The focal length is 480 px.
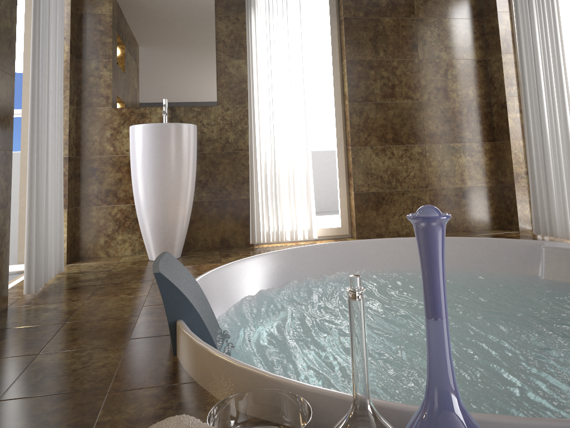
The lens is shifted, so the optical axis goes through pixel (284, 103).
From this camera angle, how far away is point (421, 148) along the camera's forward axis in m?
3.94

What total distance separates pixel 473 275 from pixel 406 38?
2.33 meters

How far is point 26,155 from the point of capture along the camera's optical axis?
3.19 meters

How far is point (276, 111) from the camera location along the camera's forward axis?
373cm

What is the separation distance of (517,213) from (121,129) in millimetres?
3128

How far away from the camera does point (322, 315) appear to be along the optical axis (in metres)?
1.63

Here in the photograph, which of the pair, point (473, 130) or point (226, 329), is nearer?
point (226, 329)

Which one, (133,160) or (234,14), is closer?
(133,160)

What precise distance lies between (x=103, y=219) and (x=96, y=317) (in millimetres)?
1547

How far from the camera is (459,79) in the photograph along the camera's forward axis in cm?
408

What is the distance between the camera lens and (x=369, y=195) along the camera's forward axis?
12.5 feet

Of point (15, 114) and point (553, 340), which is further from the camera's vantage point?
point (15, 114)

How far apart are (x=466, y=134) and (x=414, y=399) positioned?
326cm

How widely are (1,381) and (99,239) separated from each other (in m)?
2.08

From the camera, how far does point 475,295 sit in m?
1.83

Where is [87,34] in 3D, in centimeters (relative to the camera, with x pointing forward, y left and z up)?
(360, 148, 51)

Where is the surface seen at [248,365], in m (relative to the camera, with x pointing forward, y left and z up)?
(0.94, 0.07, -0.51)

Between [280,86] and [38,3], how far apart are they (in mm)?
1807

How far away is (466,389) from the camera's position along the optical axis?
1068 mm

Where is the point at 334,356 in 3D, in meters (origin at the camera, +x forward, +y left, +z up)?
(1.28, -0.13, -0.67)

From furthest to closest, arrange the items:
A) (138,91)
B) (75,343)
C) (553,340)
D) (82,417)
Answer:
(138,91) → (75,343) → (553,340) → (82,417)

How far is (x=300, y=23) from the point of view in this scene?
3859mm

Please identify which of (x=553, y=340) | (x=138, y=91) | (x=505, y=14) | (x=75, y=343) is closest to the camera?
(x=553, y=340)
